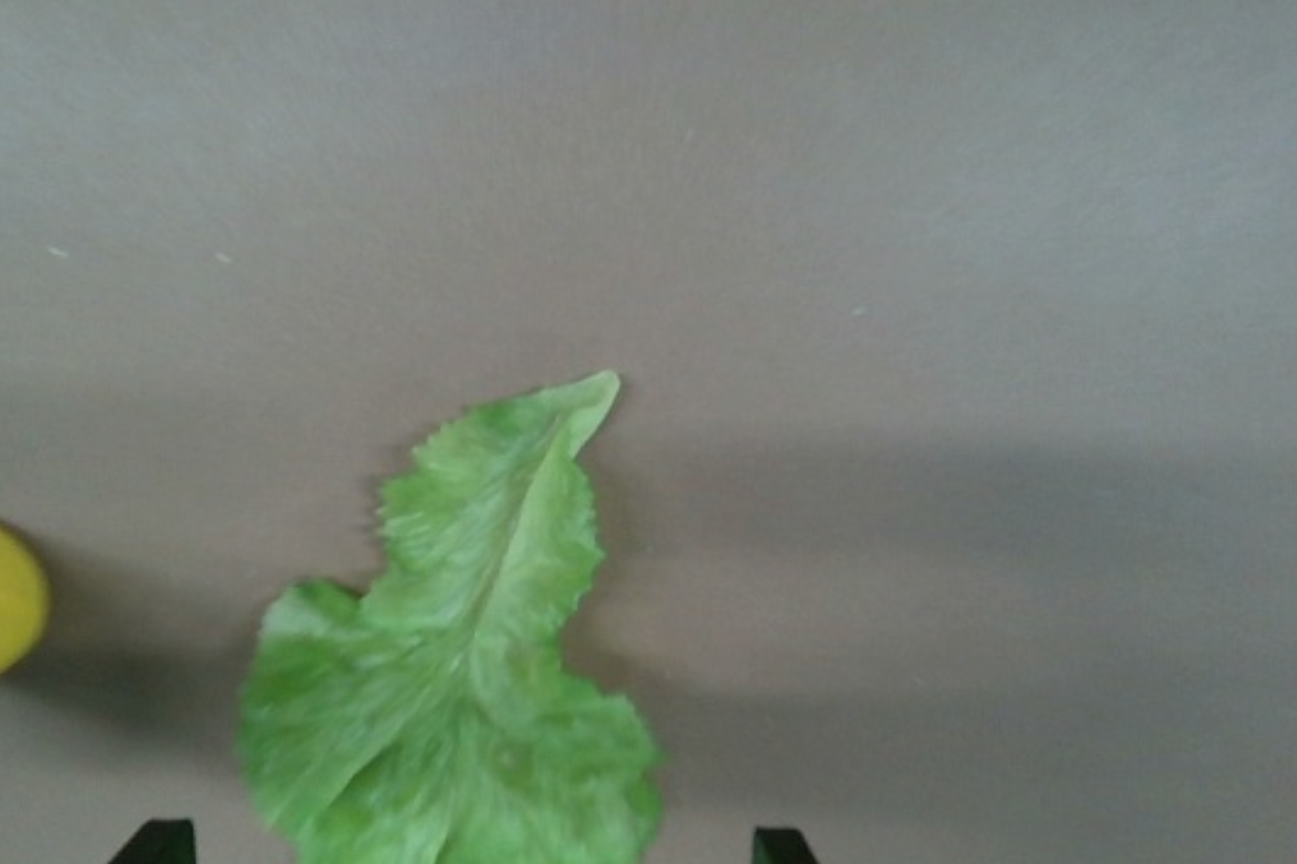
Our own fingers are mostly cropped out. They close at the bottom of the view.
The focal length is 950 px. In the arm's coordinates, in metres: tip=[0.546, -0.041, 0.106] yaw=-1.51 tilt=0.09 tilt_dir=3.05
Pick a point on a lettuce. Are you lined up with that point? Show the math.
Lettuce: pixel (451, 696)
Spot straight below the gripper: (504, 666)
Error right in the picture ≈ -0.015 m
Error up in the picture ≈ -0.014 m
Picture right, in the arm's axes = (cos(yaw), sin(yaw)) = (cos(-1.51), sin(-1.51)) = (0.061, -0.998)
Picture up, in the arm's axes = (-sin(yaw), cos(yaw)) = (0.998, 0.061)
Move = error right · picture right + error up · picture up = -0.015 · (0.061, -0.998) + (-0.014) · (0.998, 0.061) = (-0.015, 0.014) m
Target = tip + move = (0.546, -0.041) + (-0.015, 0.014) = (0.531, -0.027) m
Distance to move = √((-0.015)² + 0.014²) = 0.021 m
Lined up (within 0.02 m)? 0.021 ≥ 0.02, so no
